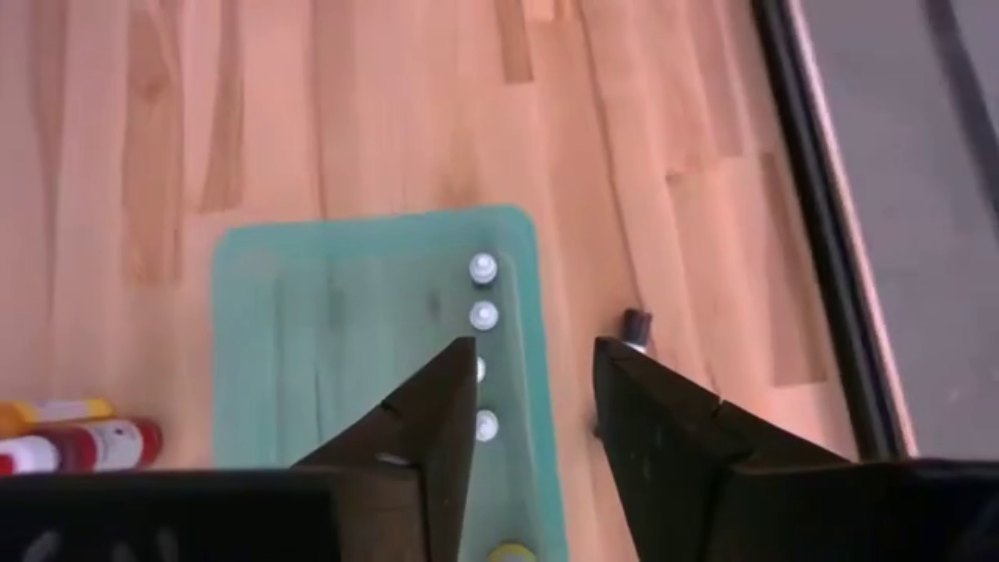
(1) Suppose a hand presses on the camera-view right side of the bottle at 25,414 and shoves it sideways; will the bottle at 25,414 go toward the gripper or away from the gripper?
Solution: away from the gripper
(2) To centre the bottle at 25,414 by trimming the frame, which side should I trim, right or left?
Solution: right
